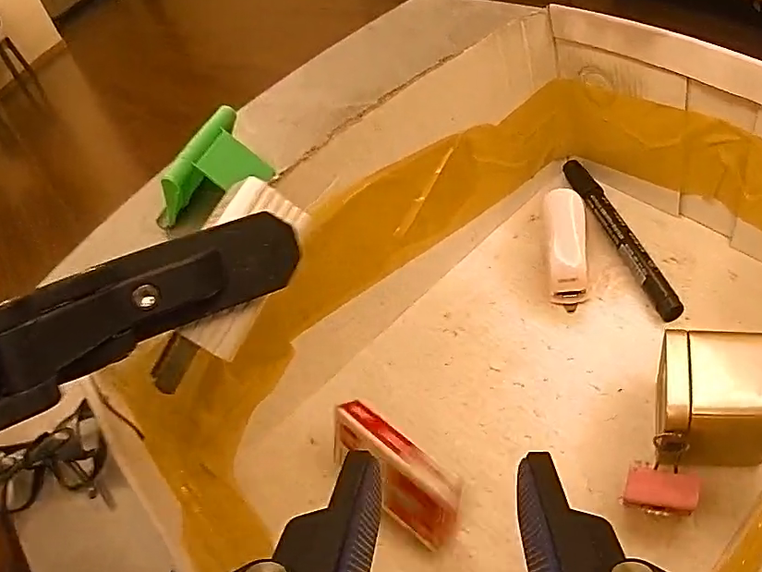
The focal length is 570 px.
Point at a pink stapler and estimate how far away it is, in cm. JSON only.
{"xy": [565, 245], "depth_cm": 28.8}
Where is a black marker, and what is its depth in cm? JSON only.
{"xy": [623, 240], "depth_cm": 30.8}
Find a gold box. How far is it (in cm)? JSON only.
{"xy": [720, 397], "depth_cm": 20.5}
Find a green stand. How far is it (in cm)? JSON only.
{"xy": [208, 162], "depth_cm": 41.1}
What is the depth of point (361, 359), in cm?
31.1
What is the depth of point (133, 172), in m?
1.543
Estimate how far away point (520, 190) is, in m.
0.351
